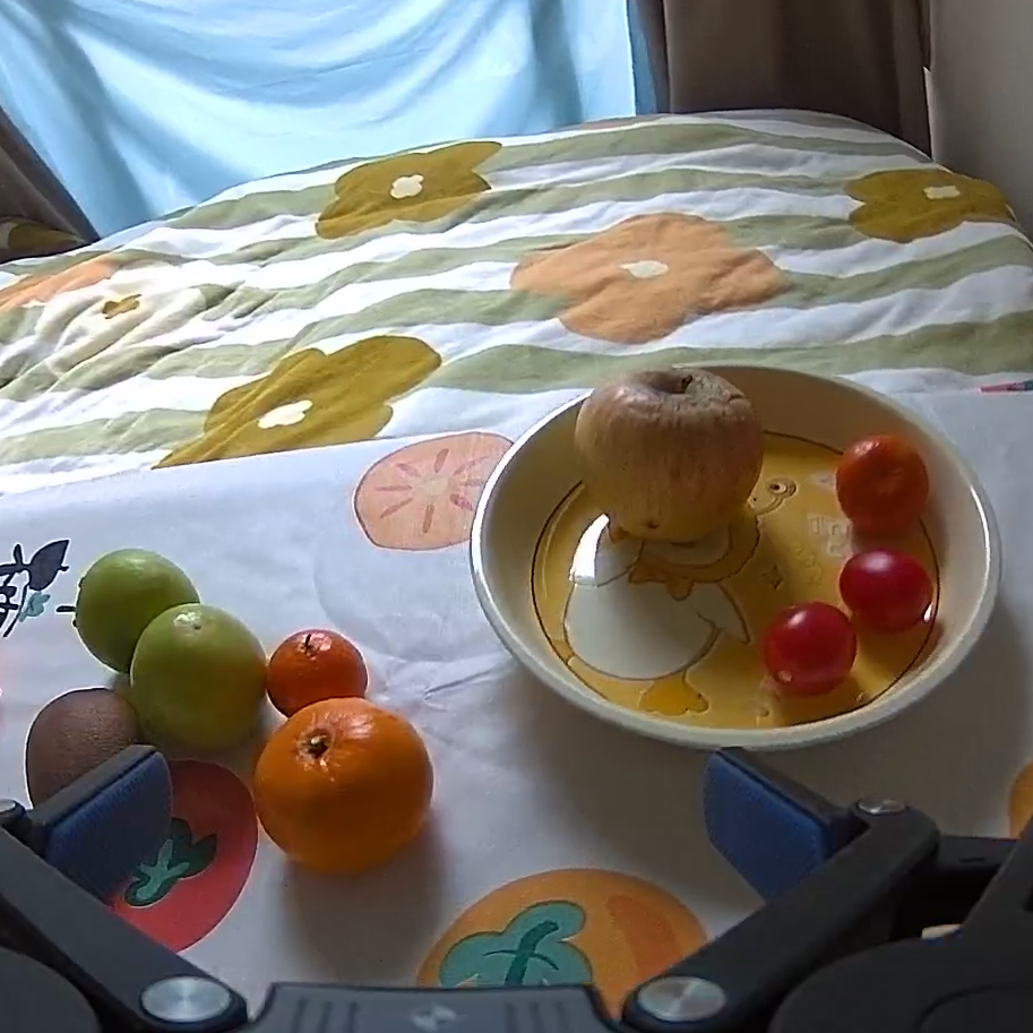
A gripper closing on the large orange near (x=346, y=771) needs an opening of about 2 inches.
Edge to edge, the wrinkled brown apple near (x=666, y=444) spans 3 inches.
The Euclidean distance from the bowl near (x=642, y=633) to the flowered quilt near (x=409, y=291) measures 27 inches.
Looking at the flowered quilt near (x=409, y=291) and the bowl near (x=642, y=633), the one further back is the flowered quilt.
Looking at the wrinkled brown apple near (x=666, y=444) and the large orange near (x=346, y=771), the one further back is the wrinkled brown apple.
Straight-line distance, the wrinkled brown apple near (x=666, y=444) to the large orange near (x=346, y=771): 6 inches.
